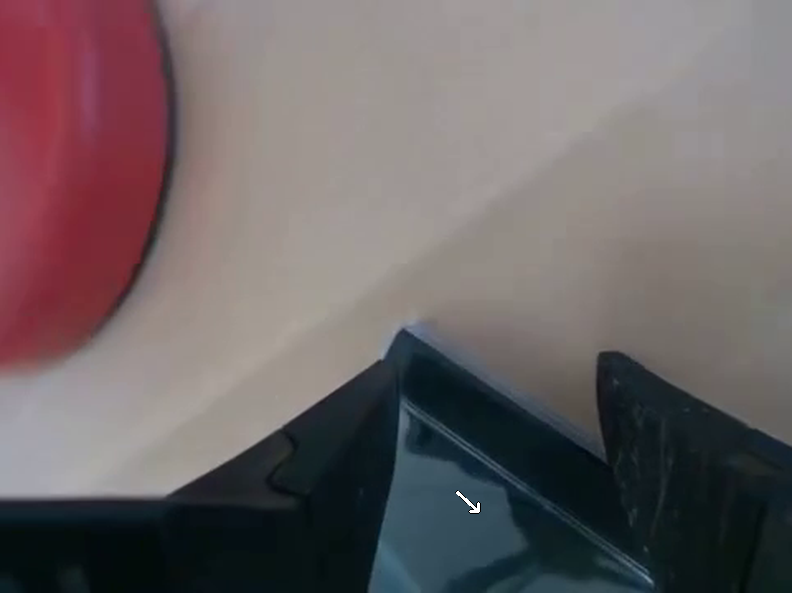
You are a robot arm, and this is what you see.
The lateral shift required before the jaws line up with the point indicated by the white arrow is 0.6 cm left.
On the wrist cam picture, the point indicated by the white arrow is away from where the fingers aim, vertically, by 3.0 cm down.
